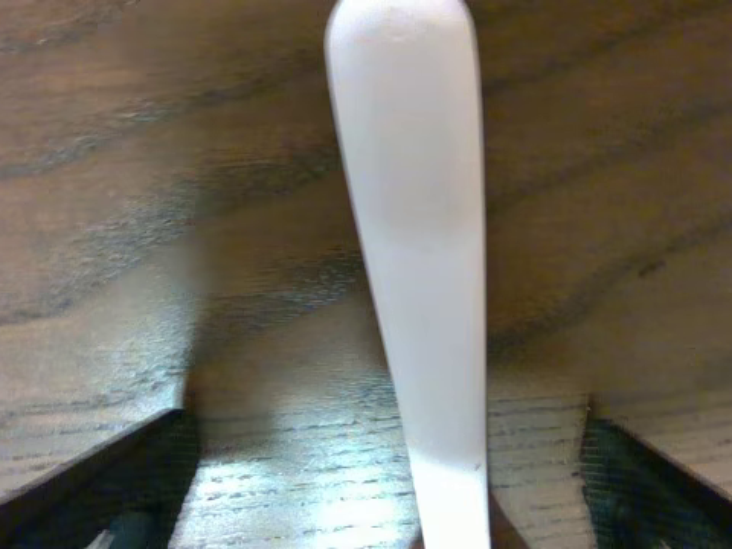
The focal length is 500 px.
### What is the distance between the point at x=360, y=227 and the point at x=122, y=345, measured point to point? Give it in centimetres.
5.0

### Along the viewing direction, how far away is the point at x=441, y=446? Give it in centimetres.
9.6

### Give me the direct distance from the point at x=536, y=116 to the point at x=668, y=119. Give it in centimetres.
2.2

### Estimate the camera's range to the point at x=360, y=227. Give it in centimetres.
8.6

